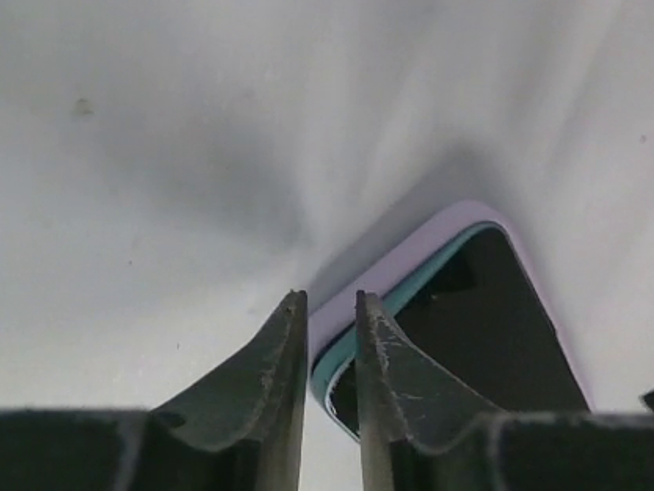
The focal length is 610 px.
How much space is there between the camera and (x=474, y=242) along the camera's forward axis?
17.0 cm

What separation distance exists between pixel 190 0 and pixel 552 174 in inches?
4.91

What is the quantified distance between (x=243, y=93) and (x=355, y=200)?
0.043 meters

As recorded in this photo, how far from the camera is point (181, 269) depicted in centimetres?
15.1

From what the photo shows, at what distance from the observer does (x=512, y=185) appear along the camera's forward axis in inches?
7.48

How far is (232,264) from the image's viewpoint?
15.6cm

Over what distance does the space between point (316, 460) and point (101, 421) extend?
0.172m

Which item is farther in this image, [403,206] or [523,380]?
[523,380]

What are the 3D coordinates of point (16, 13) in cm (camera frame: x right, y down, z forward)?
(-5.8, -4.3, 11.4)

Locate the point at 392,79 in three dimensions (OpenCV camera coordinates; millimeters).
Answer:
(16, -42, 156)

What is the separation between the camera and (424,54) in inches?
6.19

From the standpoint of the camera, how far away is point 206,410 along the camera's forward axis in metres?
0.082

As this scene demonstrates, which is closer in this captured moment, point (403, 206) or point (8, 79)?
point (8, 79)

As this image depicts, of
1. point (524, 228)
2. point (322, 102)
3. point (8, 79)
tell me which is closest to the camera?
point (8, 79)

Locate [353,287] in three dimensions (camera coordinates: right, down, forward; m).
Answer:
(0.007, 0.011, 0.174)

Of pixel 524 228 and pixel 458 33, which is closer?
pixel 458 33

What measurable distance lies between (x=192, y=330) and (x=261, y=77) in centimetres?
6.5

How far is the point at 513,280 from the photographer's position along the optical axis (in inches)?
7.37

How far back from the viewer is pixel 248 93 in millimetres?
141

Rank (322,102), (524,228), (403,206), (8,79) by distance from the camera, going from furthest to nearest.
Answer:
(524,228) → (403,206) → (322,102) → (8,79)

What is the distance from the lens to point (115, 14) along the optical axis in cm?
12.2

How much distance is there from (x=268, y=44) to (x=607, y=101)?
0.117m

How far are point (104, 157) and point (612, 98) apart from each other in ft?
0.507
